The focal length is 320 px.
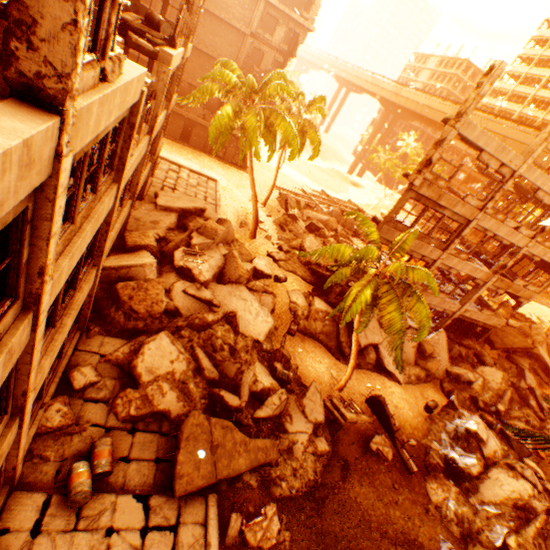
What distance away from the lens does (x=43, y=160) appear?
11.2 feet

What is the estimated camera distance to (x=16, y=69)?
10.4 ft

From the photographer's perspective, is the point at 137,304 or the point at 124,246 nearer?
the point at 137,304

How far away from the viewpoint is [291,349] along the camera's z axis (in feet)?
59.1

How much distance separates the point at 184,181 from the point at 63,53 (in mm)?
24701

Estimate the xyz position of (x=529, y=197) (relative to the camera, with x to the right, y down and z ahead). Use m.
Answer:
(21.43, -6.57, 26.04)

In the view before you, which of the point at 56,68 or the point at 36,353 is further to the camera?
the point at 36,353

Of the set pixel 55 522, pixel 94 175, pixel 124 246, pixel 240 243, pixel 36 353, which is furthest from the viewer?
pixel 240 243

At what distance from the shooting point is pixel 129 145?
8311mm

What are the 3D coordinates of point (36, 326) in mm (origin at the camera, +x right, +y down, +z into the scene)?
(-3755, 811, 5182)

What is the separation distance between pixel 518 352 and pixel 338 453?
2338cm

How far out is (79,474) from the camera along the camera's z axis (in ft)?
28.2

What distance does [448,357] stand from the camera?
75.5 ft

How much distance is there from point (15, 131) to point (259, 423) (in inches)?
474

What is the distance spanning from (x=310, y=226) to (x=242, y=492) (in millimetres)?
21540

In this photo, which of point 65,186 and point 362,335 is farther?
point 362,335

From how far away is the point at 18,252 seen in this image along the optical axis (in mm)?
4127

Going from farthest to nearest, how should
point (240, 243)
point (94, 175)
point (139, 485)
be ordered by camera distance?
point (240, 243) > point (139, 485) > point (94, 175)

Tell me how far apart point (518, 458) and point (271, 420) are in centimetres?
1441

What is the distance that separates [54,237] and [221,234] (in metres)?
13.4

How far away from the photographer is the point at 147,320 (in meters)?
13.2

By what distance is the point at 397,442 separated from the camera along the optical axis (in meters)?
15.4

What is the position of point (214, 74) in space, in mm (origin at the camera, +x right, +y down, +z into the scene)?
(-3607, -11975, 18827)
